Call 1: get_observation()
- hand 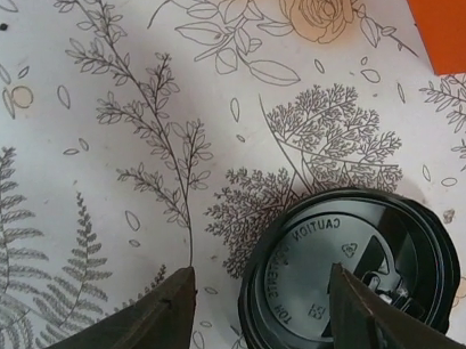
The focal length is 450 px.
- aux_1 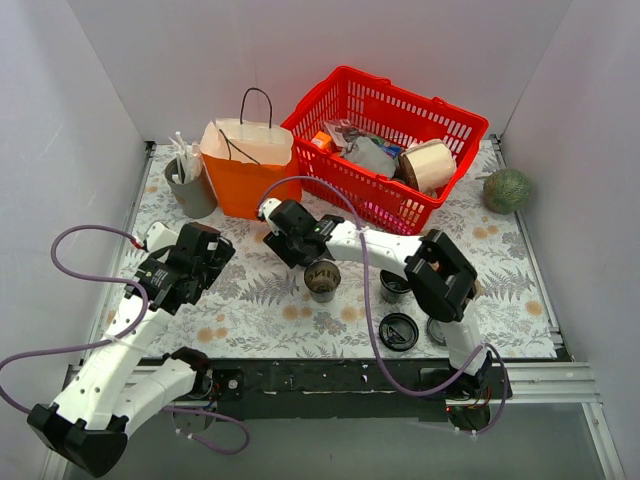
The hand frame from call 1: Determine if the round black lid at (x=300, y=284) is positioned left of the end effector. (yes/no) No
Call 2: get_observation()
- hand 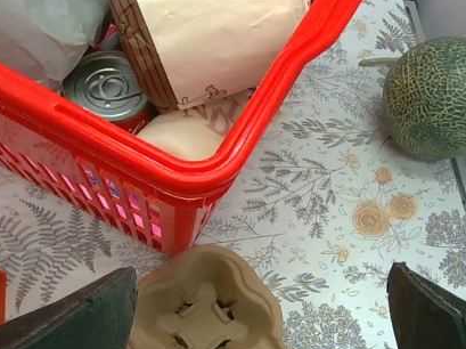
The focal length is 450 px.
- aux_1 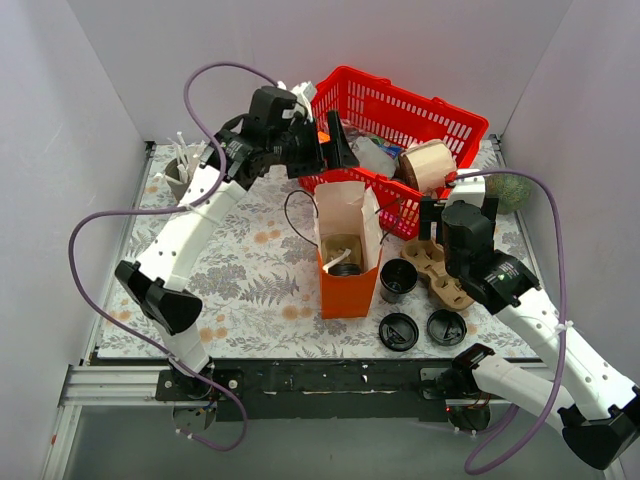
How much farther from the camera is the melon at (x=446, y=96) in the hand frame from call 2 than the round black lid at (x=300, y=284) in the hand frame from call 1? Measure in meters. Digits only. 0.205
